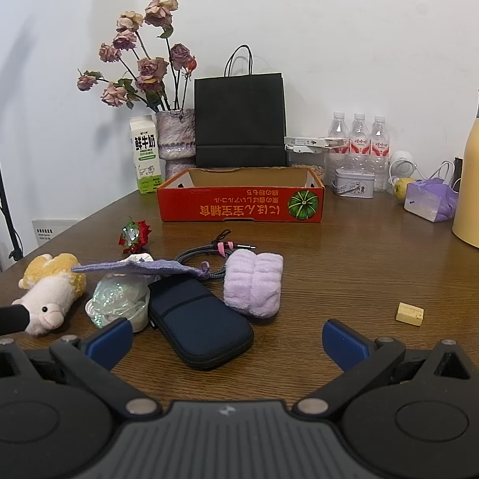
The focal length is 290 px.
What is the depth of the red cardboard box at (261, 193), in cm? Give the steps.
Actual size ~ 32.4 cm
Edges: (157, 193), (323, 194)
Apparent size = sqrt((323 - 157)**2 + (194 - 193)**2) = 166 px
Depth = focal length * actual size / apparent size = 290 * 32.4 / 166 = 56.6 cm
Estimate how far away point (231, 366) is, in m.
0.249
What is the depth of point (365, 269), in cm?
38.6
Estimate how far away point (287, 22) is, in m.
0.663
